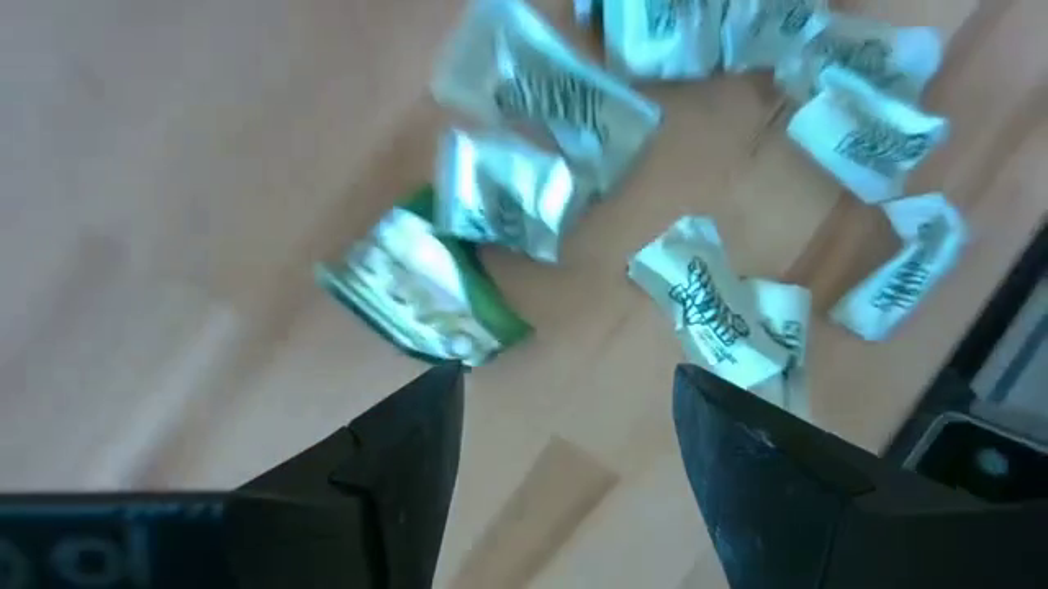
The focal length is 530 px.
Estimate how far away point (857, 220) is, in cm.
19.3
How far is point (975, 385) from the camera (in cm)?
22.8
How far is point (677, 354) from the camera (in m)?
0.178
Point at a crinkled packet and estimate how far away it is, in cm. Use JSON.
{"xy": [410, 280], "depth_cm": 13.9}
